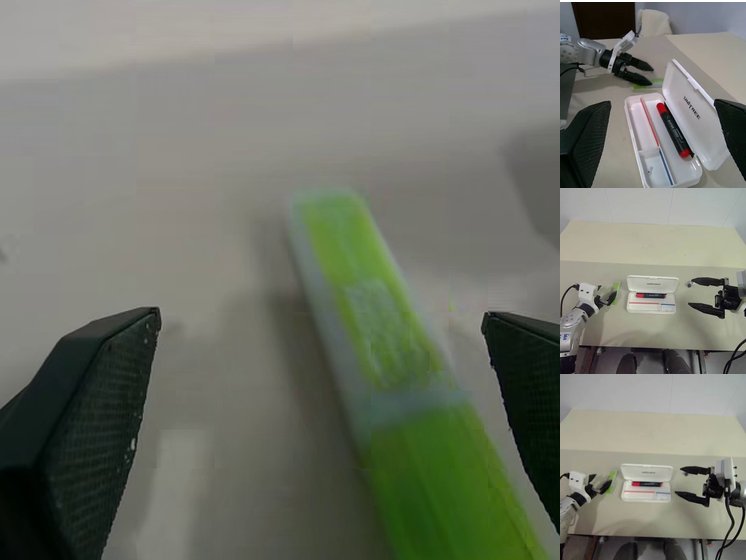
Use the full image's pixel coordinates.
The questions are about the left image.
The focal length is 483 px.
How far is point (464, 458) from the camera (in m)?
0.093
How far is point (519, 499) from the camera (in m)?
0.092
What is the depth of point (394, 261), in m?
0.131
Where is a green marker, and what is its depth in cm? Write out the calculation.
Location: (391, 402)
Opposite edges: (352, 428), (453, 378)
Apparent span = √((453 − 352)² + (428 − 378)²) = 113 px
Real span ≈ 2.5 cm
Distance = focal length × real span ÷ apparent span = 483 × 2.5 ÷ 113 = 10.7 cm
